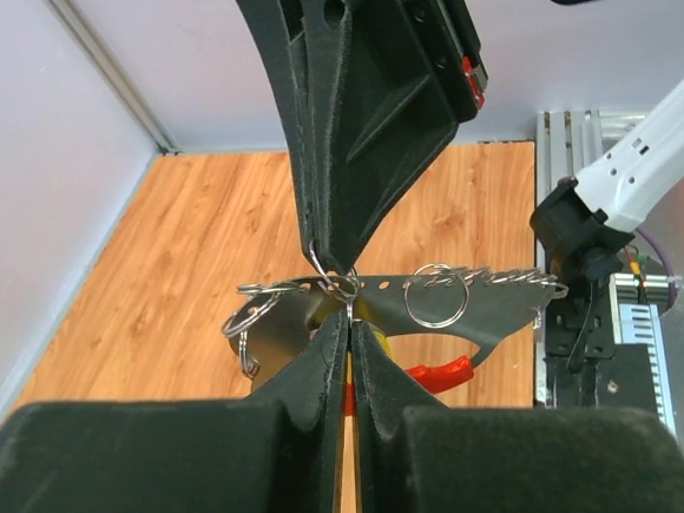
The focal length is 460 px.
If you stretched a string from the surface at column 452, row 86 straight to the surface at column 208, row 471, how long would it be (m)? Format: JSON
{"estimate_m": 0.173}

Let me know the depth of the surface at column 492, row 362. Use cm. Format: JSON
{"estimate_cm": 52.8}

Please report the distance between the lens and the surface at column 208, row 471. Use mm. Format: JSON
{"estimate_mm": 31}

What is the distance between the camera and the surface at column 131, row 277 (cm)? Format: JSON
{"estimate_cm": 75.8}

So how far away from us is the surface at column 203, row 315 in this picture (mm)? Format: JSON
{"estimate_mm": 675}

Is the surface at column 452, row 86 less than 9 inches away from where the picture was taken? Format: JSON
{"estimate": true}

